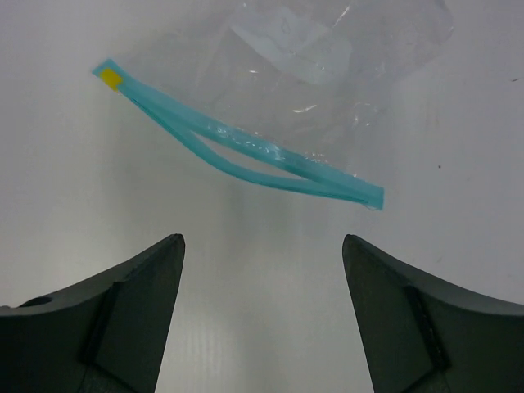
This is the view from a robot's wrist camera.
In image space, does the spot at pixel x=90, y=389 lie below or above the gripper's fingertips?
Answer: below
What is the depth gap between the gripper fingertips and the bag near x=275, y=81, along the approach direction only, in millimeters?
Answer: ~167 mm
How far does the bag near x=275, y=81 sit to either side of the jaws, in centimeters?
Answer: right by 1.1 cm
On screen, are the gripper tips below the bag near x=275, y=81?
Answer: yes
